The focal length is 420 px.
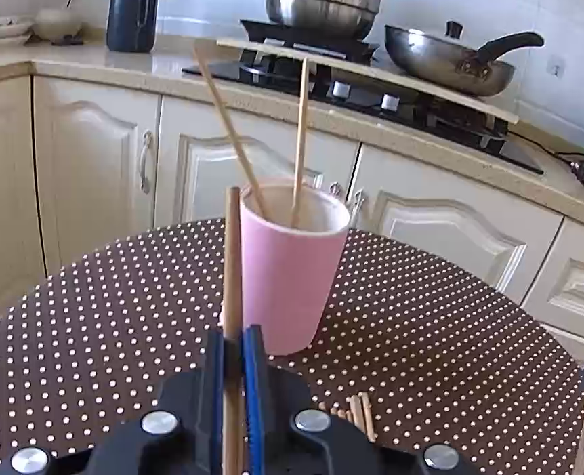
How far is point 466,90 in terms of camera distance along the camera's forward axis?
792mm

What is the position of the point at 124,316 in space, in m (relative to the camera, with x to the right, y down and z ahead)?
(-0.134, 0.064, 0.314)

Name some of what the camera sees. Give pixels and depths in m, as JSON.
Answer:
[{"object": "round dotted table", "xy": [428, 344], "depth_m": 0.367}, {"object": "black kettle", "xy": [131, 13], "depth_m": 0.980}, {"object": "pink cup", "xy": [293, 270], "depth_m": 0.278}, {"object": "chopstick", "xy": [233, 256], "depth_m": 0.155}, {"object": "pan", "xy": [448, 59], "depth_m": 0.747}]

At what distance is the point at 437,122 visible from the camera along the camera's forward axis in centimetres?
85.3

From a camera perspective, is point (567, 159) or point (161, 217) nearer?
point (161, 217)

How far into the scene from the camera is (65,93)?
848 millimetres

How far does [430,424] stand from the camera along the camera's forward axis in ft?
0.934

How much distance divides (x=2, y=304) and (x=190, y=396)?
1.227 metres

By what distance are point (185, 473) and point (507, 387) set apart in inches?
14.10

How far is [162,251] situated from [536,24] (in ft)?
4.015

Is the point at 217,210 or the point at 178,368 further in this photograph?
the point at 217,210

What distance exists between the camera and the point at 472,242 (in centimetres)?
73.4

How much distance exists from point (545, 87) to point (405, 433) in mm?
1192

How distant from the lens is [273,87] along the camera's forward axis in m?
0.807

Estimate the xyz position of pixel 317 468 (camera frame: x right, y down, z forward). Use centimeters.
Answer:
(0.6, 4.4, 7.2)

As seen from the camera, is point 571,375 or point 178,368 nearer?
point 178,368

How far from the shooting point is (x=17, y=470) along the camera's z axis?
0.180 ft

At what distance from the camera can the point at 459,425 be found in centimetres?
28.6
